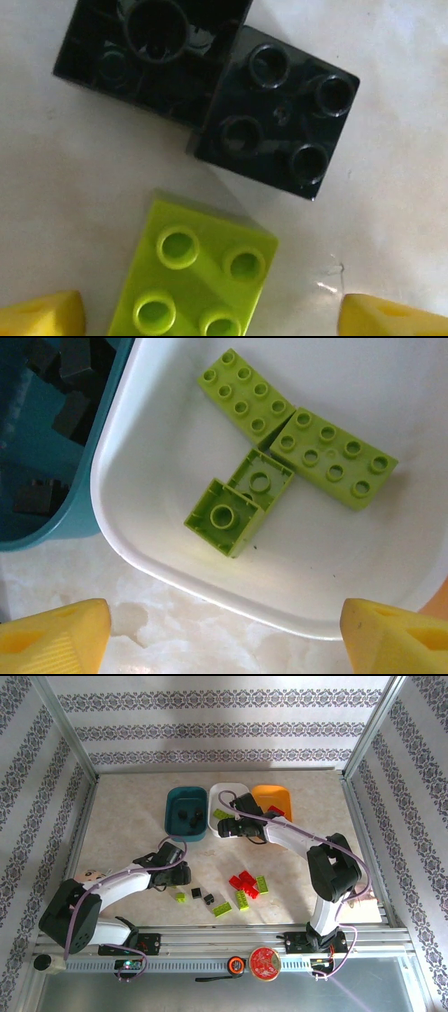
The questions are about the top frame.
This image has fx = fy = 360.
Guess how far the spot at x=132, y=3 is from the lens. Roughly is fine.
3 inches.
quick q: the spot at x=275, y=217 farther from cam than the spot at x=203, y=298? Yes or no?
Yes.
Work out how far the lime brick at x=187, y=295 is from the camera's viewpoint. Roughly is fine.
3 inches.
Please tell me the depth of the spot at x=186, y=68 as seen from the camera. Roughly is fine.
3 inches.
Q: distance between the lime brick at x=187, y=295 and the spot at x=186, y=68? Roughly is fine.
2 inches.
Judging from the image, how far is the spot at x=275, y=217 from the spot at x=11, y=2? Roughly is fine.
3 inches.
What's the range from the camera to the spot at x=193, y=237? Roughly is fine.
3 inches.
